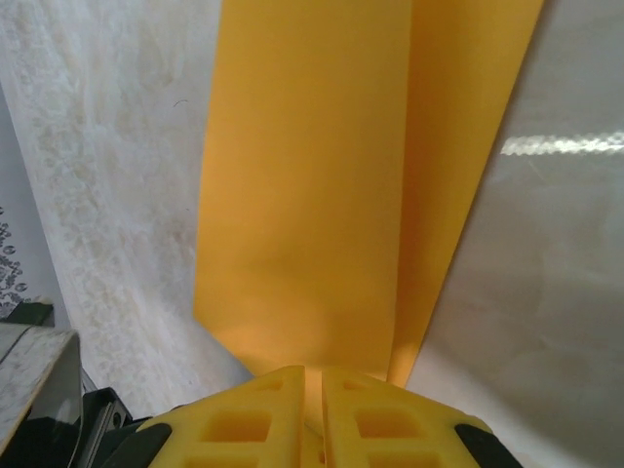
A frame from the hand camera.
1. Along the viewing direction, how far away is pixel column 526, row 139? Roughly is fine. Answer in a sentence.
The distance from the camera to pixel column 526, row 139 is 71mm.
2. Along the viewing direction, how far away is pixel column 87, row 206? Roughly is fine. Answer in a sentence.
The distance from the camera to pixel column 87, row 206 is 312mm.
3. Along the viewing direction, how far away is pixel column 35, row 160? Roughly is fine. Answer in a sentence.
The distance from the camera to pixel column 35, row 160 is 431mm.
4. Along the viewing direction, how far away is pixel column 249, row 44? Roughly is fine. Answer in a sentence.
The distance from the camera to pixel column 249, row 44 is 111mm.
5. Along the viewing direction, how far away is pixel column 373, row 183? Roughly is fine. Answer in a sentence.
The distance from the camera to pixel column 373, row 183 is 88mm.
6. Along the viewing direction, how far away is pixel column 260, row 224? Roughly is fine. Answer in a sentence.
The distance from the camera to pixel column 260, row 224 is 123mm.
